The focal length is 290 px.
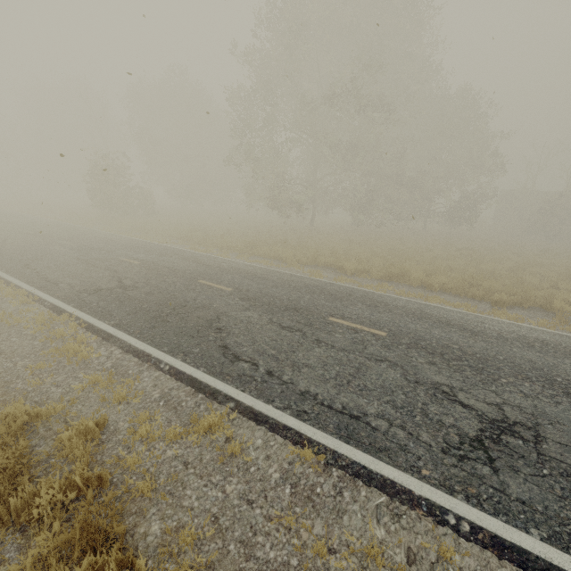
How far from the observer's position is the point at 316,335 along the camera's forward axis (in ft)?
22.3

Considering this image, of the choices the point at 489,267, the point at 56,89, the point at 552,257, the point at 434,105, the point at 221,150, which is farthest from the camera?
the point at 56,89

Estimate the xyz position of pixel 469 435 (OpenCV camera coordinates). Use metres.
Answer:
(2.71, 2.21, 4.20)

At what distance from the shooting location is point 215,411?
15.1ft

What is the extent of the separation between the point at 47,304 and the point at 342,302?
332 inches

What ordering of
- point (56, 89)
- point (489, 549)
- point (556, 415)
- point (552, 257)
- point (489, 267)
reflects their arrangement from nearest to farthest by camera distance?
point (489, 549)
point (556, 415)
point (489, 267)
point (552, 257)
point (56, 89)

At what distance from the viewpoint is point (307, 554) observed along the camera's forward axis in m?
2.89

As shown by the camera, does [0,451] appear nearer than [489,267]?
Yes

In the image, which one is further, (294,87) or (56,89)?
(56,89)

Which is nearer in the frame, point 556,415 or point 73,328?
point 556,415

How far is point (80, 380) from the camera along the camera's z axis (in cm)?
517

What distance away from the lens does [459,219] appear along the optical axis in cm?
2683

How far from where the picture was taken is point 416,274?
11.8 metres

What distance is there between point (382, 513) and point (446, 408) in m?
2.19

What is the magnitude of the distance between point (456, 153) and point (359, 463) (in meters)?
30.9

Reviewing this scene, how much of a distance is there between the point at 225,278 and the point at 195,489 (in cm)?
766

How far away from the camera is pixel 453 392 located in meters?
5.08

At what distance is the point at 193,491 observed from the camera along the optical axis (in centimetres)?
342

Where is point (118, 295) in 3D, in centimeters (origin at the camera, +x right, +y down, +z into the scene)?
(-496, 30, 847)
